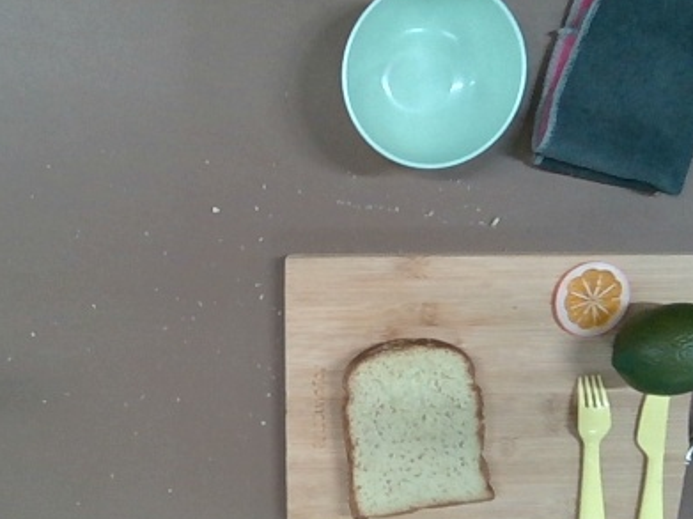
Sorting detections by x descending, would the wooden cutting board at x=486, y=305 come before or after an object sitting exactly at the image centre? before
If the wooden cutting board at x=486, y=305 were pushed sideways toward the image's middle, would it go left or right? left
